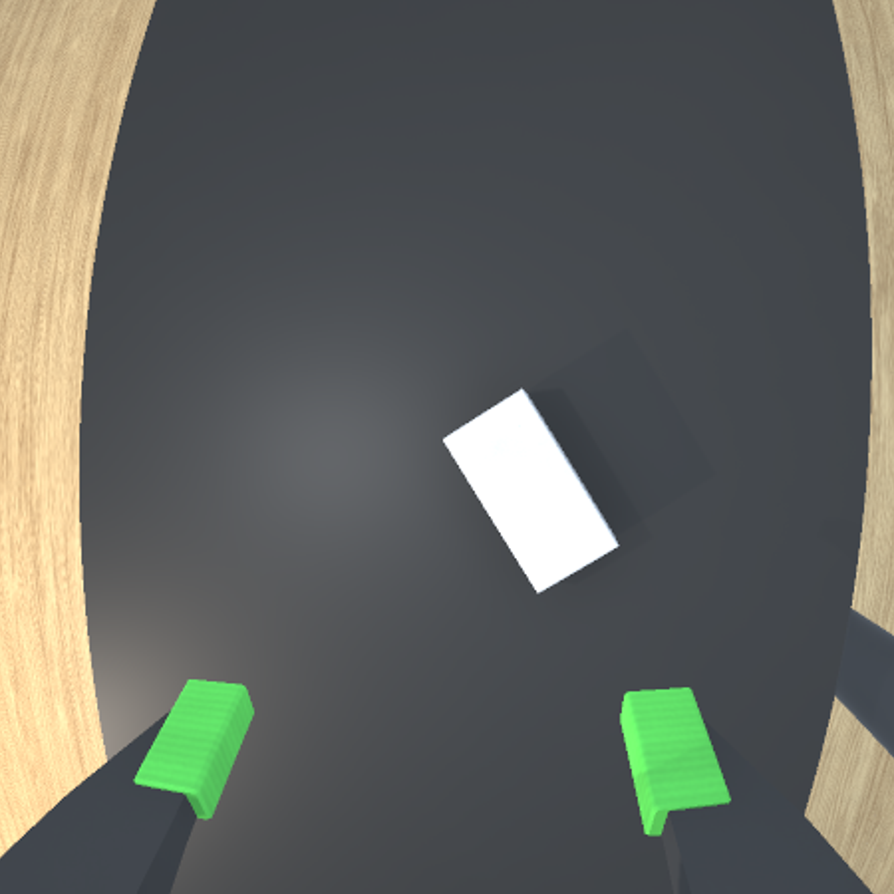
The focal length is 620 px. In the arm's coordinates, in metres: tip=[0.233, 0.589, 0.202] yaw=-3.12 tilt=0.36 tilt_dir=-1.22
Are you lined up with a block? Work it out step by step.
Block: pixel (531, 491)
Spot straight below the gripper: (527, 520)
Offset right in the image ≈ 0.002 m
Offset up in the image ≈ 0.015 m
Image right, in the arm's axes = (cos(yaw), sin(yaw)) = (cos(-3.12), sin(-3.12)) = (-1.000, -0.022)
Image up, in the arm's axes = (-sin(yaw), cos(yaw)) = (0.022, -1.000)
Move = offset right · image right + offset up · image up = 0.002 · (-1.000, -0.022) + 0.015 · (0.022, -1.000) = (-0.002, -0.015) m
Goal = tip + move = (0.233, 0.589) + (-0.002, -0.015) = (0.231, 0.574) m
Distance to move = √((-0.002)² + (-0.015)²) = 0.015 m
Lined up (within 0.02 m)? 0.015 < 0.02, so yes
